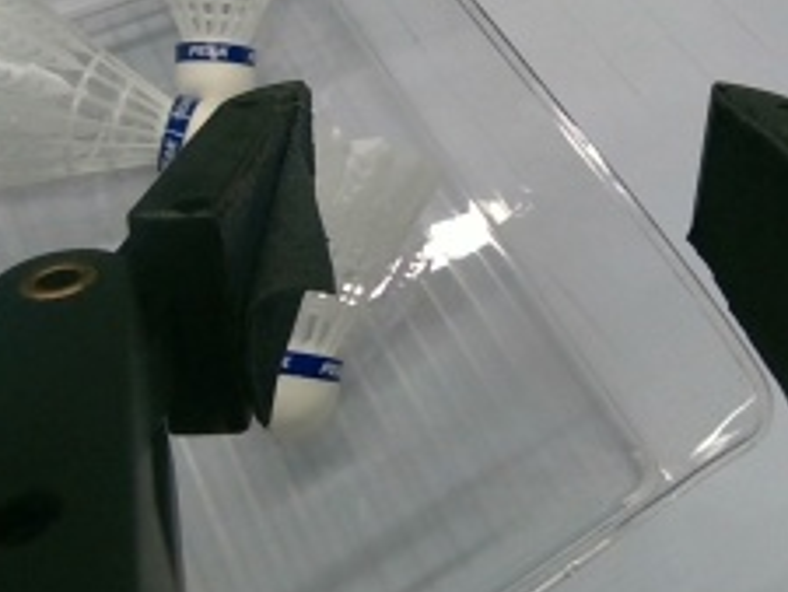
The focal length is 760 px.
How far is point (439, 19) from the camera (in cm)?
29.6
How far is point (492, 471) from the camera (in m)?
0.210
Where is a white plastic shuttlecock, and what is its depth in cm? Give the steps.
Position in the image: (50, 110)
Opposite edges: (14, 185), (95, 45)
Apparent size = sqrt((95 - 14)^2 + (185 - 45)^2) = 162 px
Actual size ≈ 4.7 cm
Depth = focal length * actual size / apparent size = 760 * 4.7 / 162 = 22.0 cm
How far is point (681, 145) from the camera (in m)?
0.273
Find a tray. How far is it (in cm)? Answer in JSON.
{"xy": [555, 390], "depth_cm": 22.3}
